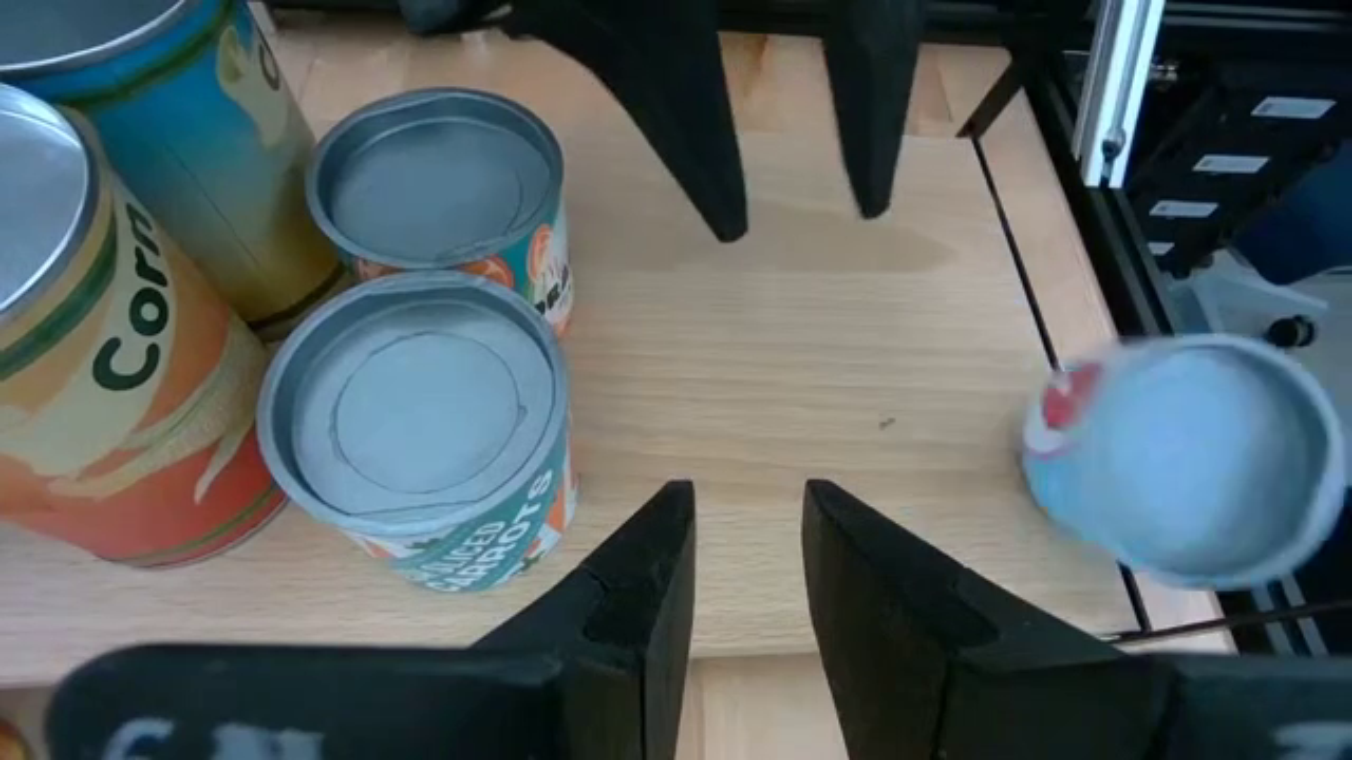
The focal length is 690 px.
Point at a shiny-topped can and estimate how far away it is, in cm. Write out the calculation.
Pixel: (415, 383)
Endpoints: (356, 539), (516, 298)
Size in pixels = sqrt((516 - 356)^2 + (539 - 298)^2) = 289 px
True size ≈ 6.3 cm
Depth = focal length * true size / size in pixels = 690 * 6.3 / 289 = 15.0 cm
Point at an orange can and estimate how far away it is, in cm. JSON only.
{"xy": [134, 473], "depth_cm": 14.1}
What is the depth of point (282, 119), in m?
0.176
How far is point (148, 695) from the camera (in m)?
0.036
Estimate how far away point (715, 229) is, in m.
0.190
